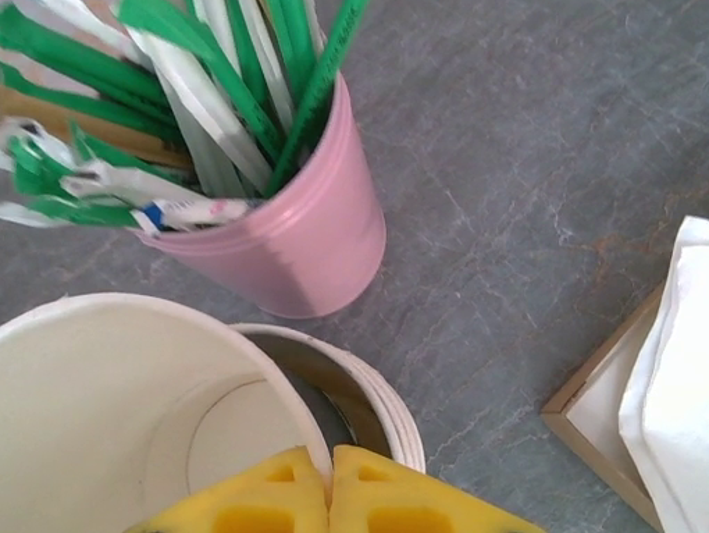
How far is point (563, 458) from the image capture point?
29.6 cm

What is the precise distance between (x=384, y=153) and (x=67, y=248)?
0.235 m

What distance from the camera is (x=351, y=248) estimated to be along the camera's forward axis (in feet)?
0.902

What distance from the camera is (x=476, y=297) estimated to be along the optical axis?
0.327 m

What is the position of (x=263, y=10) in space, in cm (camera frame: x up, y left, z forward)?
(8.6, 3.1, 18.2)

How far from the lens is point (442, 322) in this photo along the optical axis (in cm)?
32.5

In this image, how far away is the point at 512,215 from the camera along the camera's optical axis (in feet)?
1.103

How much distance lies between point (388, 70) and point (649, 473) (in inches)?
11.24

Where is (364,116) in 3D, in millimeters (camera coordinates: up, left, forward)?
(102, -7, 371)

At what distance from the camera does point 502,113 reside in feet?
1.167

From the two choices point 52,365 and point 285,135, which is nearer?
point 52,365

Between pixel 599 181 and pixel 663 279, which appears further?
pixel 599 181

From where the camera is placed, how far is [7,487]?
110mm

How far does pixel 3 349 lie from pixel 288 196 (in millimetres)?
113

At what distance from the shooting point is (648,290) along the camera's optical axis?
312 mm

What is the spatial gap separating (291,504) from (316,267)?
193 millimetres

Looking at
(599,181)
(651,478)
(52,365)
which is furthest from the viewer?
(599,181)
